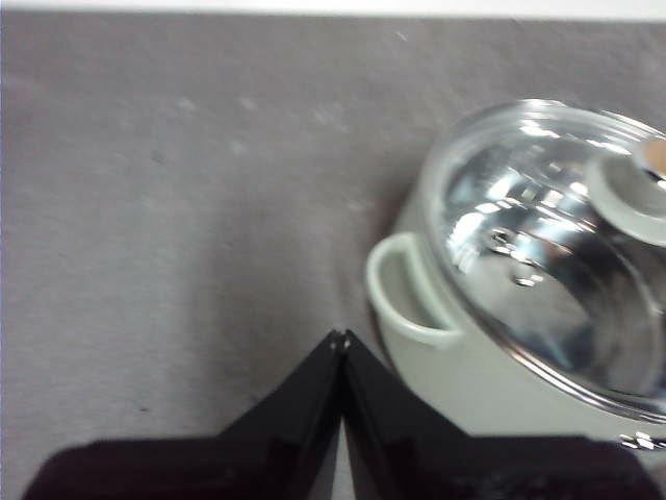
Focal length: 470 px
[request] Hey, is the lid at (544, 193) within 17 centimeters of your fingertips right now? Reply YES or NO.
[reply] NO
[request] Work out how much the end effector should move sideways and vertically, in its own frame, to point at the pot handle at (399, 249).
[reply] 3.6 centimeters right, 3.0 centimeters down
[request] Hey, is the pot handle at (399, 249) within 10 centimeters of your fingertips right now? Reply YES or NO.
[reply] NO
